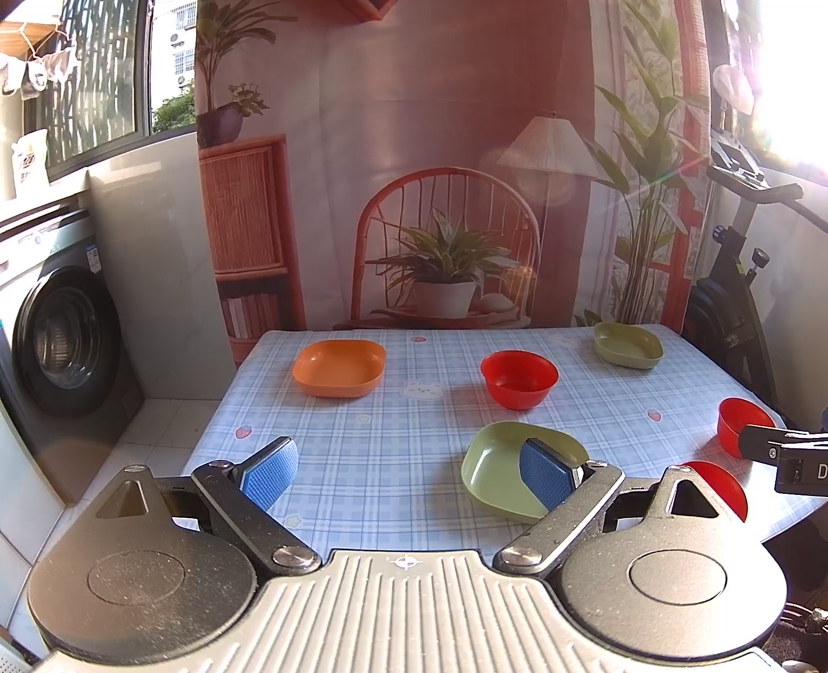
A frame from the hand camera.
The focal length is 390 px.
Side to side, the width of the red bowl at column 518, row 377 is about 10.0 cm.
The camera depth at the red bowl at column 518, row 377 is 52.9 cm.
